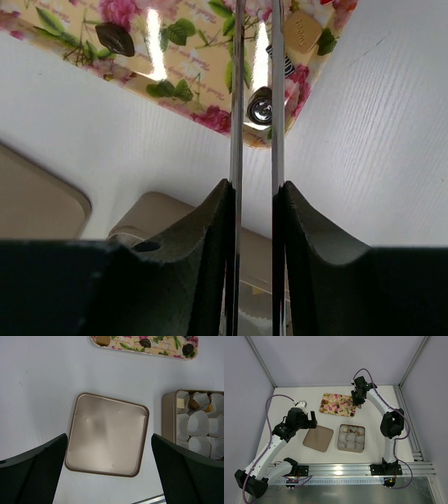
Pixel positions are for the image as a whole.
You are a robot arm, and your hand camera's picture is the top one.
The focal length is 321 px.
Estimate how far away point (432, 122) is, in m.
0.248
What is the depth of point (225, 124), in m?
0.260
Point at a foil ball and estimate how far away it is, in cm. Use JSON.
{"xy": [260, 106], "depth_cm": 24.5}
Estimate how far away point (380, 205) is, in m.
0.284
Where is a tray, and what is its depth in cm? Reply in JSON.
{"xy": [188, 41], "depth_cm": 24.4}
